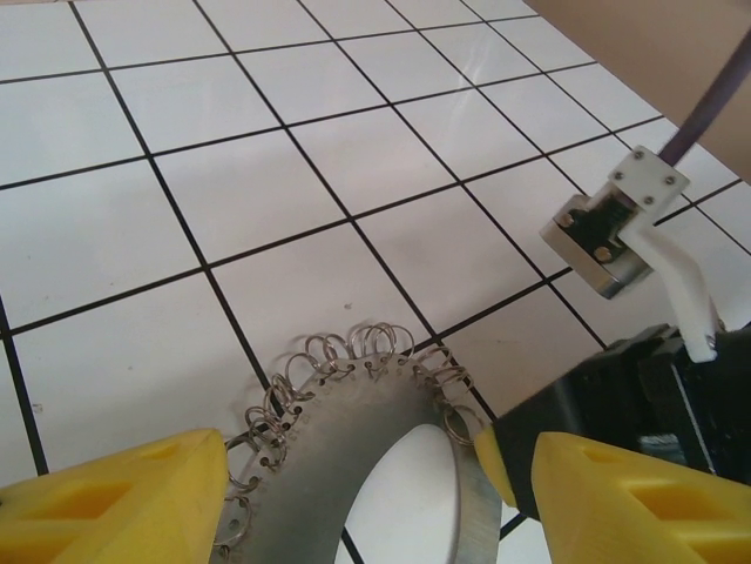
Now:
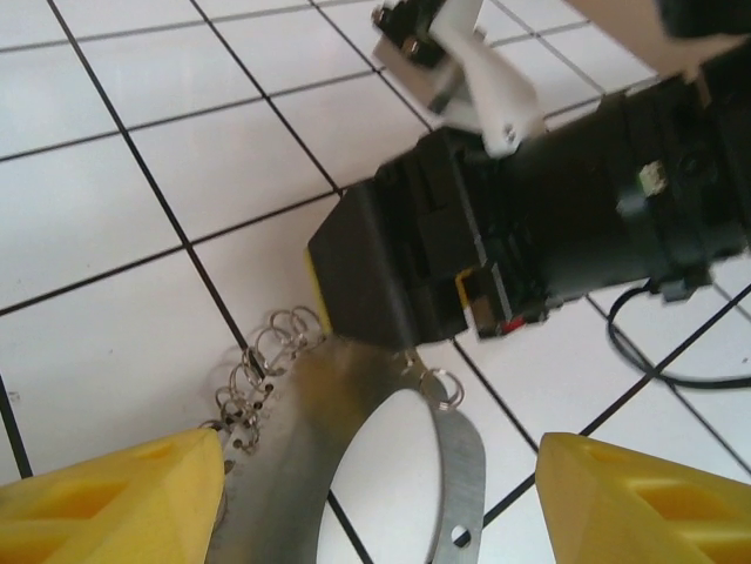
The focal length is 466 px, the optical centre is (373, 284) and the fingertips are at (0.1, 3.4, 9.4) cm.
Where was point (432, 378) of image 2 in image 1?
[455, 415]
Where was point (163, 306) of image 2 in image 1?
[182, 326]
